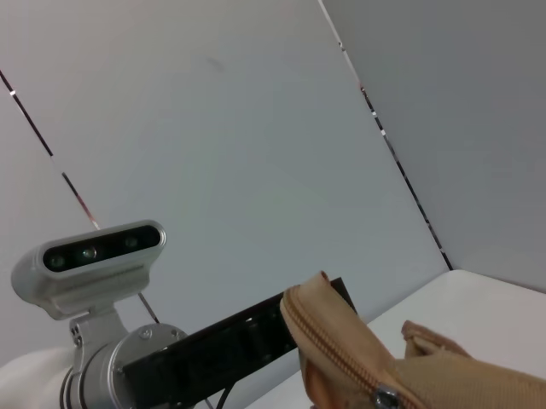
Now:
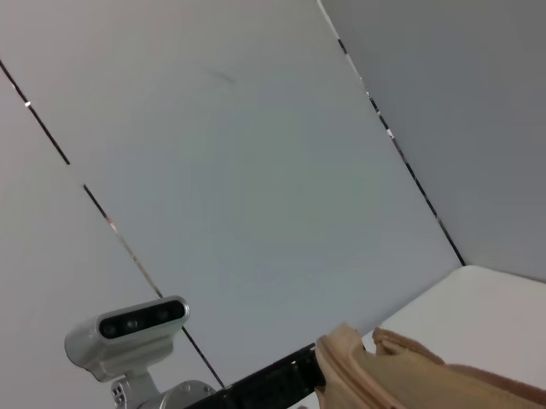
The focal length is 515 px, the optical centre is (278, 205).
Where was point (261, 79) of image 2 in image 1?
[254, 73]
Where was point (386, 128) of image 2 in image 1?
[381, 128]
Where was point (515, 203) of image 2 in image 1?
[509, 209]
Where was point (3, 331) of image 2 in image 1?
out of view
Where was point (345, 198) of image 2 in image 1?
[335, 199]
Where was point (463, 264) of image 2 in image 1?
[451, 269]
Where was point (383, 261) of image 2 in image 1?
[371, 264]
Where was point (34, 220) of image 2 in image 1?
[11, 208]
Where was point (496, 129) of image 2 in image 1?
[494, 133]
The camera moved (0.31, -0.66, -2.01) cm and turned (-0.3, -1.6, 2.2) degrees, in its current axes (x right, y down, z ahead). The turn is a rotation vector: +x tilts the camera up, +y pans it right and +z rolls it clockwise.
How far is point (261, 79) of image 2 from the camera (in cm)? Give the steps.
Same point in image 1: (254, 73)
Lens distortion: small
Without the rotation = (254, 73) rotated by (0.3, 1.6, -2.2) degrees = (263, 71)
Disparity in y = 71 − 79 = -8 px, too small to triangulate
Estimated depth ≈ 72.0 cm
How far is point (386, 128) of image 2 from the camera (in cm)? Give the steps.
Same point in image 1: (381, 128)
Lens distortion: small
Without the rotation = (381, 128) rotated by (0.3, 1.6, -2.2) degrees = (393, 121)
Disparity in x = 393 − 386 = 7 px, too small to triangulate
Estimated depth ≈ 76.0 cm
